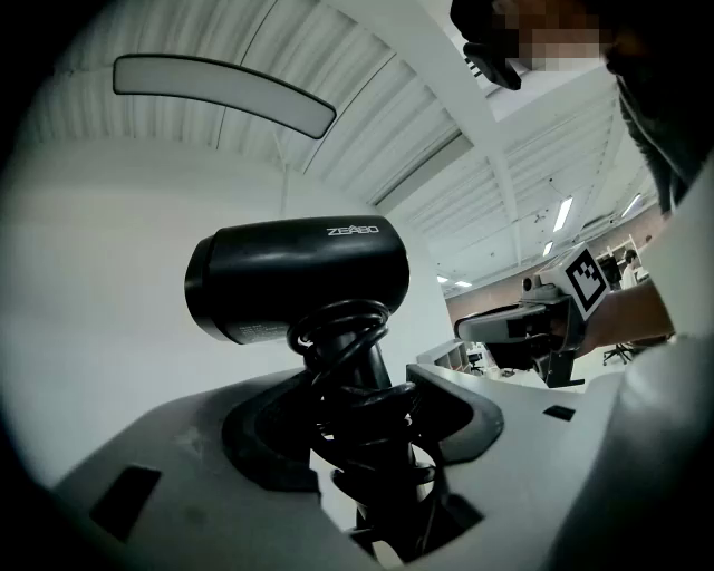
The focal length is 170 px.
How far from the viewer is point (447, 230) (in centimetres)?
236.8

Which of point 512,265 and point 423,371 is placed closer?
point 423,371

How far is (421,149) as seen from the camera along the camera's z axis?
1202 mm

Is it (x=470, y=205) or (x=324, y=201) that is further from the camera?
(x=470, y=205)

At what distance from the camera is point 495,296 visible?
4582mm

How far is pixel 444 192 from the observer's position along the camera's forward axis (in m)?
1.644

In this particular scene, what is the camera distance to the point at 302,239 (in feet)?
0.321

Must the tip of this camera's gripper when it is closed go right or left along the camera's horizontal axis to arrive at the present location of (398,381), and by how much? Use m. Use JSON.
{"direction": "right", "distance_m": 0.287}

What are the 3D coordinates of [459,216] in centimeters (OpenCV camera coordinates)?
(142.1, -96.0, 209.0)

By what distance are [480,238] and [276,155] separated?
3315mm

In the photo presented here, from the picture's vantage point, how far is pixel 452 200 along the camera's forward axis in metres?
1.772

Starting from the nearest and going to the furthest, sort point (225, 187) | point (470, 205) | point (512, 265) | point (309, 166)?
point (225, 187) < point (309, 166) < point (470, 205) < point (512, 265)

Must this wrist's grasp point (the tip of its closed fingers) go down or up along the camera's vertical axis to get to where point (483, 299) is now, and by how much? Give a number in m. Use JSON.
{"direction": "down", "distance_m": 0.445}

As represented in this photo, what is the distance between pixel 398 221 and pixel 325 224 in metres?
2.138

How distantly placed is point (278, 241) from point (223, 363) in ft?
2.670

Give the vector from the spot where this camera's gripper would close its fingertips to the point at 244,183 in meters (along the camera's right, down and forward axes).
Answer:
(-0.772, -0.733, 0.793)

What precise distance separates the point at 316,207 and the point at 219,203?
0.683 m

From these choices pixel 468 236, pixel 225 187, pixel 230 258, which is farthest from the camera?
pixel 468 236

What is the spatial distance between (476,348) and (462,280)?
7.602 feet

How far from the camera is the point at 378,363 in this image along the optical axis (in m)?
0.100

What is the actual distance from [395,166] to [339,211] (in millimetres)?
686

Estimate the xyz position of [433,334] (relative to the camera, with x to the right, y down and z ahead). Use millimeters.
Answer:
(777, 518, 1633)

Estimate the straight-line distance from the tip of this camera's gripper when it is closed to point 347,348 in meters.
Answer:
0.026

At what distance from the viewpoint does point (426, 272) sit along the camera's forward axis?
2.016 metres

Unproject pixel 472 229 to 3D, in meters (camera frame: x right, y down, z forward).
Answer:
(1.863, -0.909, 2.385)

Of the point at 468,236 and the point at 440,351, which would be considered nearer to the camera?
the point at 440,351

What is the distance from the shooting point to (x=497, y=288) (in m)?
4.587
